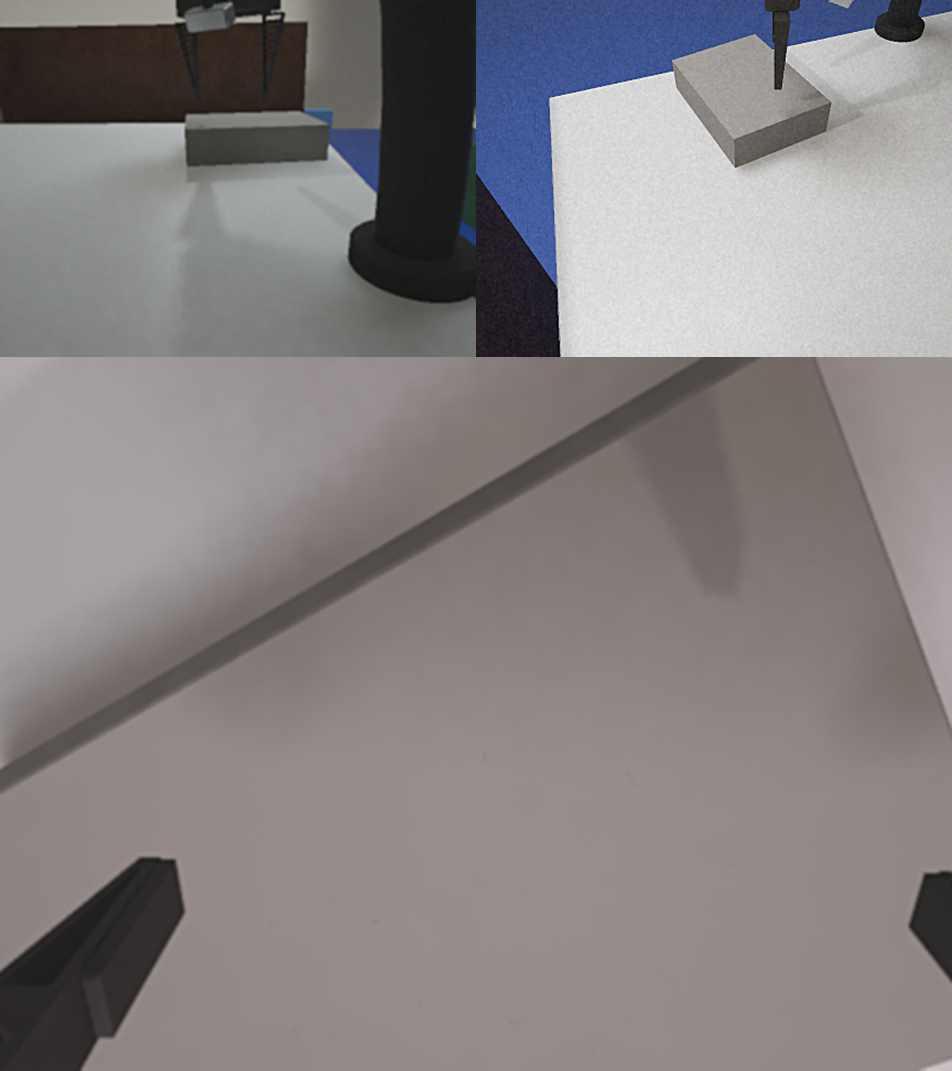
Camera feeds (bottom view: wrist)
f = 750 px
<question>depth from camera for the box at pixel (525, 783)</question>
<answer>151 mm.</answer>
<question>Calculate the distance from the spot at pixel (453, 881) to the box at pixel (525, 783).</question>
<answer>28 mm.</answer>
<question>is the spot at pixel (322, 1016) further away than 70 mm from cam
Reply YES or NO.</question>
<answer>YES.</answer>
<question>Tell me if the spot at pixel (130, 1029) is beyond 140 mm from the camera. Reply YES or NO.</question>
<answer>YES.</answer>
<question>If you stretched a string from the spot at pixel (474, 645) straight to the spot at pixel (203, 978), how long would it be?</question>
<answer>103 mm.</answer>
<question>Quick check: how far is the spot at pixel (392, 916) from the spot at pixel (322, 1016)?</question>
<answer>34 mm.</answer>
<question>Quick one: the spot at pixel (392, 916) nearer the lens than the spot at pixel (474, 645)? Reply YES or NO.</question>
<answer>NO.</answer>
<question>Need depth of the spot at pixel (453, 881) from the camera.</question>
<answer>160 mm.</answer>
